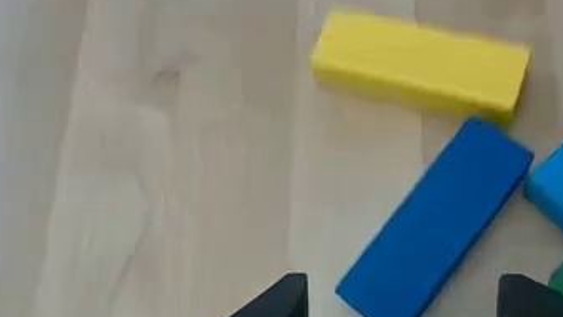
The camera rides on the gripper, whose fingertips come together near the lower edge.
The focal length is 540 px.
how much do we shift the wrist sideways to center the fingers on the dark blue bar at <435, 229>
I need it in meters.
Right by 0.015 meters
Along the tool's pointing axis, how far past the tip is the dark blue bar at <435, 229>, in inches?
2.2 inches
